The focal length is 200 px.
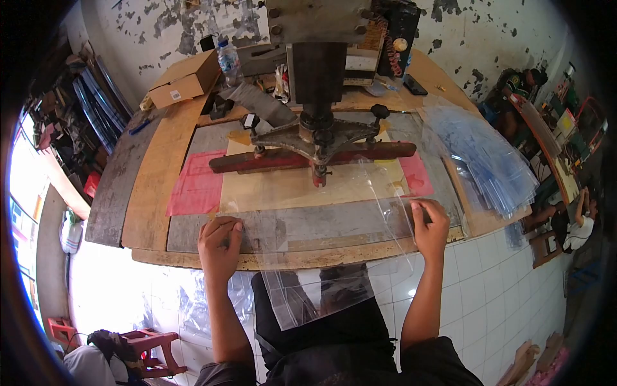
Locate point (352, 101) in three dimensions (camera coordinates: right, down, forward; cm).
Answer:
(12.8, -29.5, 59.8)

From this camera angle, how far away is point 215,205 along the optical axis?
0.415 meters

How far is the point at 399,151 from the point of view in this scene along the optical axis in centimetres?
42.7

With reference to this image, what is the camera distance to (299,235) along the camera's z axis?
389mm

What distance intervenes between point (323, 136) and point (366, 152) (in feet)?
0.538

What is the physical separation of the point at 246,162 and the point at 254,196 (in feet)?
0.251

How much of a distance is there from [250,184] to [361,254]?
0.285m

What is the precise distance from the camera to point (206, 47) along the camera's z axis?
0.760 m

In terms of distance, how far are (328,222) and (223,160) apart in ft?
0.863

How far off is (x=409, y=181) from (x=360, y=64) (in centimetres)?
34.5

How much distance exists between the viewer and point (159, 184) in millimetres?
440

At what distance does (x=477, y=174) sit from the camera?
441 mm

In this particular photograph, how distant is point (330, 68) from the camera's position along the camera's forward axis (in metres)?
0.221

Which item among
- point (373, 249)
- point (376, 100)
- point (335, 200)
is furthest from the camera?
point (376, 100)

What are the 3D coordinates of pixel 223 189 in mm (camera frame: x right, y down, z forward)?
(-213, -5, 435)

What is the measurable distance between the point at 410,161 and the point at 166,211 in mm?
657

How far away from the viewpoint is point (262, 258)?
36.7 cm

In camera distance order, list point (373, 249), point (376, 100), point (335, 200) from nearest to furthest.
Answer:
1. point (373, 249)
2. point (335, 200)
3. point (376, 100)

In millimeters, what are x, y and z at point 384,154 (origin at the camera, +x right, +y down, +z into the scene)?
(161, -83, 427)

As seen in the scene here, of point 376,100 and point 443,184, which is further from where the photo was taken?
point 376,100

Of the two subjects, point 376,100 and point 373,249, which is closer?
point 373,249

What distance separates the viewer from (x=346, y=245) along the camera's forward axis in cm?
38.2
